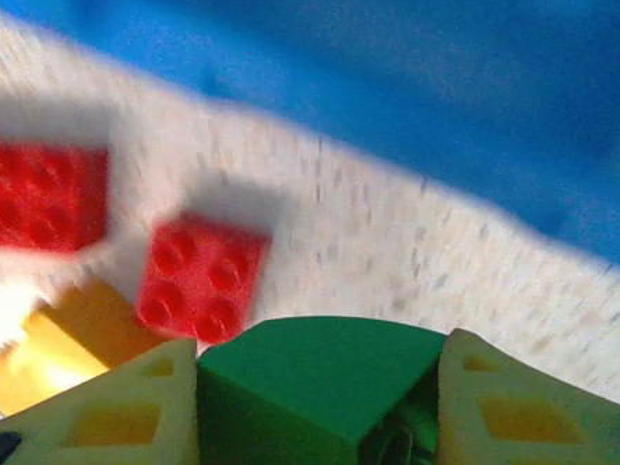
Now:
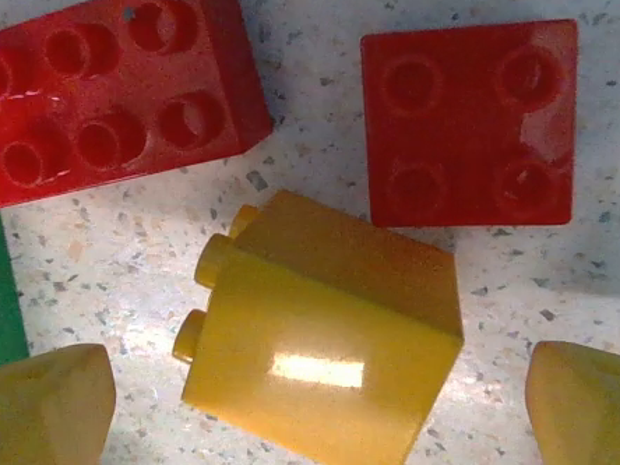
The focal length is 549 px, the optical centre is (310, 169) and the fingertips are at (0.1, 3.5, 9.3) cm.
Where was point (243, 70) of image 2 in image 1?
[94, 204]
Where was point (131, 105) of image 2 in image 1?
[17, 207]
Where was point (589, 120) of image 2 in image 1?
[265, 297]
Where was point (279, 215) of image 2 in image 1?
[88, 300]
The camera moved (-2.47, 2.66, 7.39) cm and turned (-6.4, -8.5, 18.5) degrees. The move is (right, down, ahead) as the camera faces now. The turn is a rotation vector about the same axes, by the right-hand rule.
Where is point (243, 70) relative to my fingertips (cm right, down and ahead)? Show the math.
In image 1: (94, 204)
Lens distortion: small
With the camera's turn undone = (94, 204) rotated by (6.4, 8.5, -18.5) degrees = (195, 194)
Disparity in y = 194 - 70 = 124 px
Pixels from centre = 194 - 169 = 25 px
Depth = (focal length * move down - pixels from centre * move ahead) / disparity = (549 * 2.66 - 25 * 7.39) / 124 = (1460.34 - 184.75) / 124 = 1275.59 / 124 = 10.3 cm
Right of the camera = (x - centre x) * depth / focal length = (243 - 310) * 10.3 / 549 = -1.3 cm
Down from the camera = (y - centre y) * depth / focal length = (70 - 169) * 10.3 / 549 = -1.9 cm
Offset = (right, down, depth) - fingertips = (-1.3, -1.9, 10.3) - (0.1, 3.5, 9.3) = (-1.4, -5.4, 1.0) cm
Would closing now pinch that exact spot? no
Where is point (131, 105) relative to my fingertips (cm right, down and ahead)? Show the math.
In image 1: (17, 207)
Lens distortion: small
With the camera's turn undone = (17, 207) rotated by (6.4, 8.5, -18.5) degrees = (131, 218)
Disparity in y = 218 - 105 = 113 px
Pixels from centre = 218 - 169 = 49 px
Depth = (focal length * move down - pixels from centre * move ahead) / disparity = (549 * 2.66 - 49 * 7.39) / 113 = (1460.34 - 362.11) / 113 = 1098.23 / 113 = 9.7 cm
Right of the camera = (x - centre x) * depth / focal length = (131 - 310) * 9.7 / 549 = -3.2 cm
Down from the camera = (y - centre y) * depth / focal length = (105 - 169) * 9.7 / 549 = -1.1 cm
Offset = (right, down, depth) - fingertips = (-3.2, -1.1, 9.7) - (0.1, 3.5, 9.3) = (-3.3, -4.6, 0.4) cm
Would closing now pinch that exact spot? no
